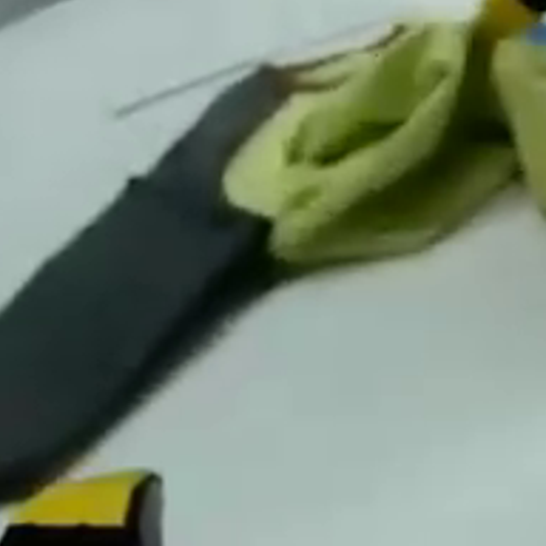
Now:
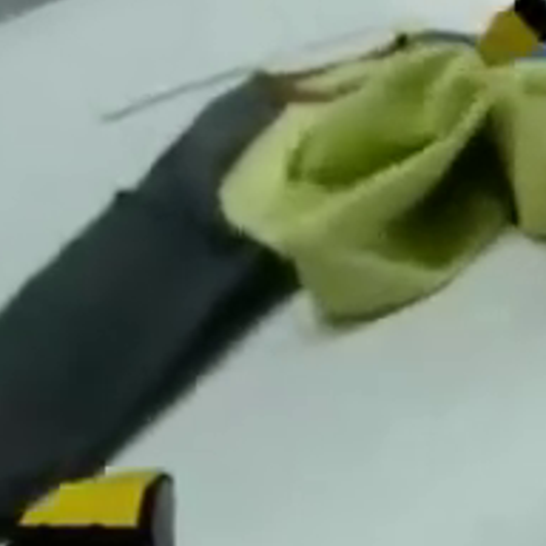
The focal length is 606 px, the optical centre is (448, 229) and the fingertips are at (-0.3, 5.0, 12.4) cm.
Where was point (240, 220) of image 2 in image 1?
[242, 202]
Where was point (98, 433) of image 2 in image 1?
[109, 403]
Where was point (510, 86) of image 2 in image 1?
[503, 72]
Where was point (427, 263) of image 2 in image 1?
[428, 243]
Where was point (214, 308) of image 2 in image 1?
[220, 280]
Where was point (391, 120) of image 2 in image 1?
[384, 102]
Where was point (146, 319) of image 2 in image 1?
[156, 295]
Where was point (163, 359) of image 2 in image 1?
[171, 331]
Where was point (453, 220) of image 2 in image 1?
[453, 202]
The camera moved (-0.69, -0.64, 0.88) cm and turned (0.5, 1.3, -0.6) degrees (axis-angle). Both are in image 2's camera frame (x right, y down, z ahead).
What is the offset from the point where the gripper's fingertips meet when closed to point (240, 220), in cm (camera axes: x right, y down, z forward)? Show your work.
Match in image 1: (242, 202)
Lens distortion: too large to triangulate
Depth by eye ≈ 28.3 cm
Right of the camera ≈ -10.2 cm
Down from the camera ≈ -0.4 cm
Offset = (right, down, depth) - fingertips = (-10.2, -0.4, 28.3) - (-0.3, 5.0, 12.4) = (-9.9, -5.4, 15.9) cm
Between the fingers? no
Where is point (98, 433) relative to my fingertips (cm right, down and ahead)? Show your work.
Match in image 1: (109, 403)
Lens distortion: too large to triangulate
Depth by eye ≈ 19.5 cm
Right of the camera ≈ -13.5 cm
Down from the camera ≈ 7.9 cm
Offset = (right, down, depth) - fingertips = (-13.5, 7.9, 19.5) - (-0.3, 5.0, 12.4) = (-13.2, 2.9, 7.1) cm
Between the fingers? no
